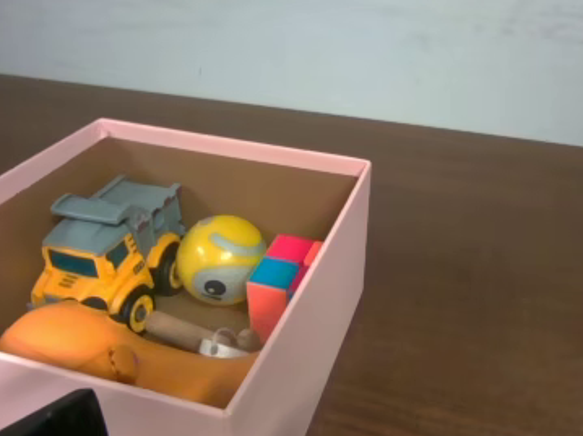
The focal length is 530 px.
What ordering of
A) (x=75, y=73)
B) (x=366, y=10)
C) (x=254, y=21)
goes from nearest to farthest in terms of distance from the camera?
(x=366, y=10)
(x=254, y=21)
(x=75, y=73)

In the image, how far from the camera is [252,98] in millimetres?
660

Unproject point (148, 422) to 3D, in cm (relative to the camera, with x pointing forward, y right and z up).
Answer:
(18.3, -4.7, -6.9)

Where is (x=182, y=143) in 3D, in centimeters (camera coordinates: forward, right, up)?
(34.8, -6.8, 4.8)

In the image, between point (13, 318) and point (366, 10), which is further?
point (366, 10)

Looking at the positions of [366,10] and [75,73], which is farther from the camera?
[75,73]

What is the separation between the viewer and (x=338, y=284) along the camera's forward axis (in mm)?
288

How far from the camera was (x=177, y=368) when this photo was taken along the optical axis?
9.56 inches

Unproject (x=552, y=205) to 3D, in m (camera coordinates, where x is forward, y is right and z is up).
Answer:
(0.453, 0.238, 0.012)

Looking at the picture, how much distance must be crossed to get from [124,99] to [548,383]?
0.575 m

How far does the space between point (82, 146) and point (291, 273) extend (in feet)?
0.522

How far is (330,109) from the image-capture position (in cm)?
63.1

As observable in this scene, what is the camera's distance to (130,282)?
0.320 metres

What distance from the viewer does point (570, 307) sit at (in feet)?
1.125

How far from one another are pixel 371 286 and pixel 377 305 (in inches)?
0.79

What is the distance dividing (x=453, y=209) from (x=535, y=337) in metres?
0.154

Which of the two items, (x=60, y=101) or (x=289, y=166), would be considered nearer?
(x=289, y=166)

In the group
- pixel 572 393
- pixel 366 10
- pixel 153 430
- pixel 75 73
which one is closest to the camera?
pixel 153 430

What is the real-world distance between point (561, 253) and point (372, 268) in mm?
152

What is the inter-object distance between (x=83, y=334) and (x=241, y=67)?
460mm

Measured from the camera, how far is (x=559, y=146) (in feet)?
1.815

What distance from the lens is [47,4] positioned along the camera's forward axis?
69.2cm

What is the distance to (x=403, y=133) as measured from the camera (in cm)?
58.6
